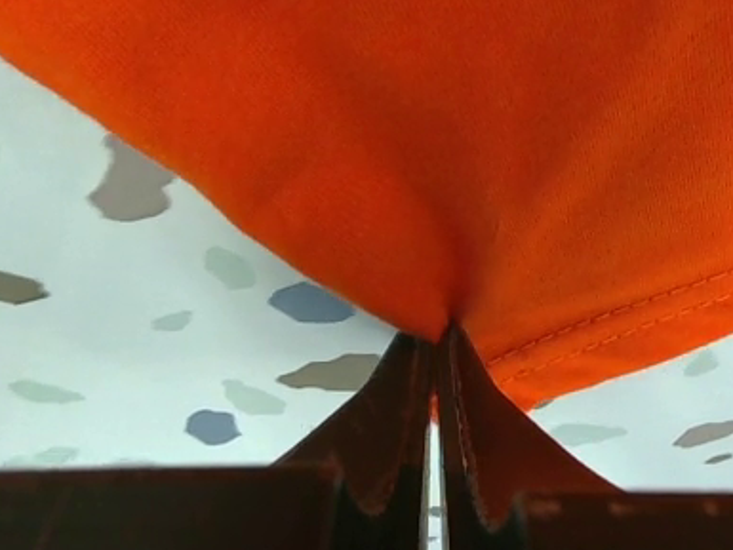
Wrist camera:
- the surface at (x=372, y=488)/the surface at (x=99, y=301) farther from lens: surface at (x=99, y=301)
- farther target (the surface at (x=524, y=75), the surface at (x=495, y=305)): surface at (x=495, y=305)
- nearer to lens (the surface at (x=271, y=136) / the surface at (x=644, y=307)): surface at (x=271, y=136)
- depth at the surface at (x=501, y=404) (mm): 101
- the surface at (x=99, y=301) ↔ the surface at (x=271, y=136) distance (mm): 52
